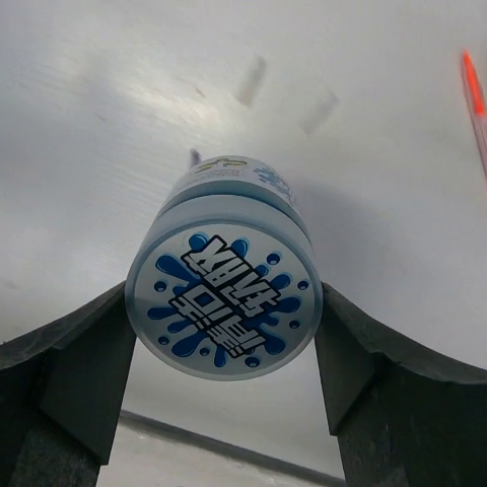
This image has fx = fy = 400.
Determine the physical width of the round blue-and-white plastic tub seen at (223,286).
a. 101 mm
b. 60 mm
b
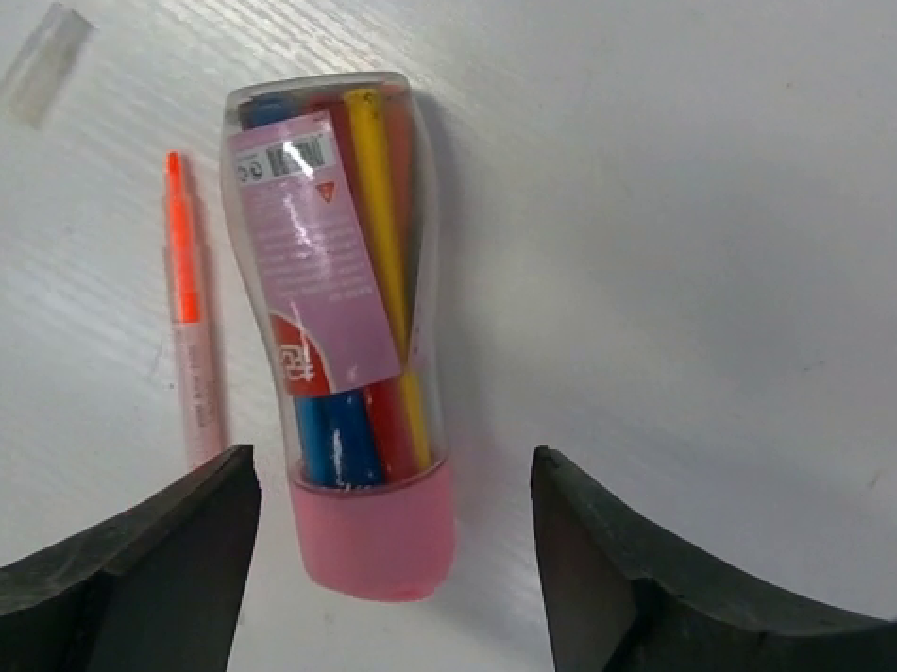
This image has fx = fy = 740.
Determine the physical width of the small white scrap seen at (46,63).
14 mm
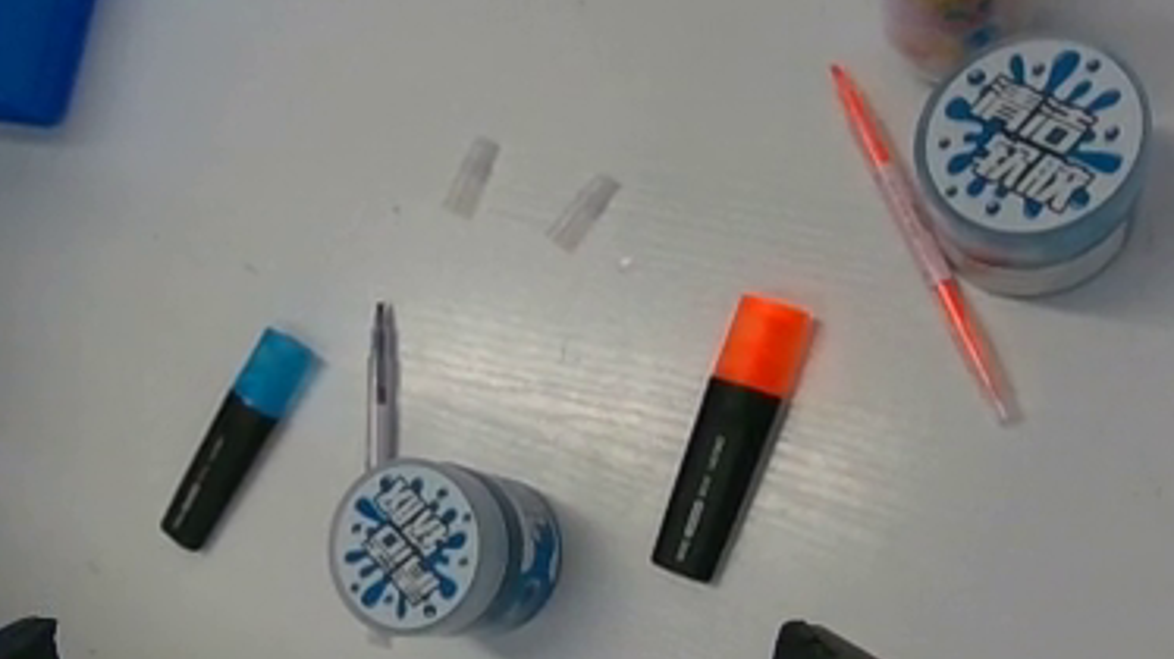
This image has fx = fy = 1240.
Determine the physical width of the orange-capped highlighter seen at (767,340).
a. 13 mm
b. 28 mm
b
